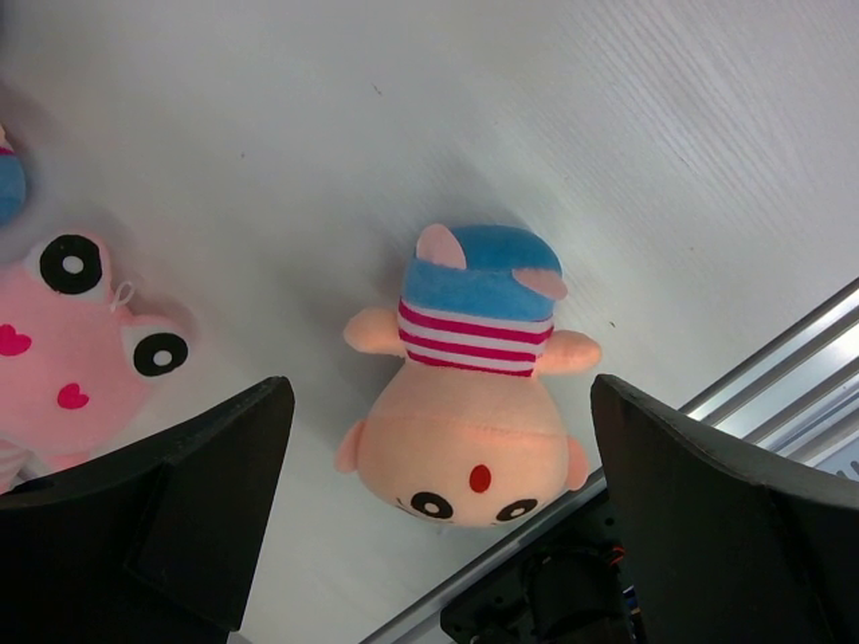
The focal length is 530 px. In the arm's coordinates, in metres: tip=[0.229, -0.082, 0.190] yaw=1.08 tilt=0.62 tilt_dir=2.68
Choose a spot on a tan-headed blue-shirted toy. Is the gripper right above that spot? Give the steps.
Tan-headed blue-shirted toy: pixel (470, 403)
Spot straight below the gripper: (447, 307)
Offset right in the image: about 0.011 m
Offset up in the image: about -0.044 m
Image right, in the arm's axes = (cos(yaw), sin(yaw)) = (cos(1.08), sin(1.08)) = (0.471, 0.882)
Image up, in the arm's axes = (-sin(yaw), cos(yaw)) = (-0.882, 0.471)
Move = offset right * image right + offset up * image up = 0.011 * (0.471, 0.882) + (-0.044) * (-0.882, 0.471) = (0.044, -0.011) m
New position = tip + move = (0.229, -0.082) + (0.044, -0.011) = (0.273, -0.093) m
Distance to move = sqrt(0.044^2 + (-0.011)^2) = 0.045 m
Lined up (within 0.02 m)? 0.045 >= 0.02, so no
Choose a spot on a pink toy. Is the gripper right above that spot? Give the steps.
Pink toy: pixel (81, 336)
Spot straight below the gripper: (447, 307)
Offset right in the image: about -0.192 m
Offset up in the image: about -0.015 m
Image right, in the arm's axes = (cos(yaw), sin(yaw)) = (cos(1.08), sin(1.08)) = (0.471, 0.882)
Image up, in the arm's axes = (-sin(yaw), cos(yaw)) = (-0.882, 0.471)
Move = offset right * image right + offset up * image up = -0.192 * (0.471, 0.882) + (-0.015) * (-0.882, 0.471) = (-0.077, -0.176) m
New position = tip + move = (0.229, -0.082) + (-0.077, -0.176) = (0.152, -0.258) m
Distance to move = sqrt((-0.077)^2 + (-0.176)^2) = 0.192 m
Lined up (within 0.02 m)? 0.192 >= 0.02, so no
